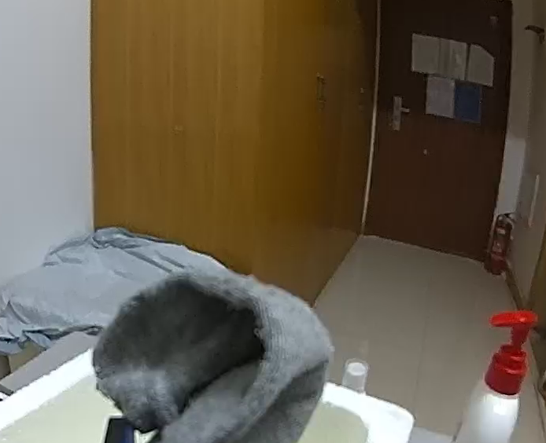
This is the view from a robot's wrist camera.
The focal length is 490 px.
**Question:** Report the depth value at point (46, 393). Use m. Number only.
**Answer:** 0.207

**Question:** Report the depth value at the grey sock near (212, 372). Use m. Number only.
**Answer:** 0.101

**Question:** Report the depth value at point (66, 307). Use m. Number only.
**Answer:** 1.130

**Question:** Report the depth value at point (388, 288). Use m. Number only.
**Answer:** 2.852

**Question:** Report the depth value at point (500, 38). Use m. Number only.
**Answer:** 3.187

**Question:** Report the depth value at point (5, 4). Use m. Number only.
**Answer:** 1.073

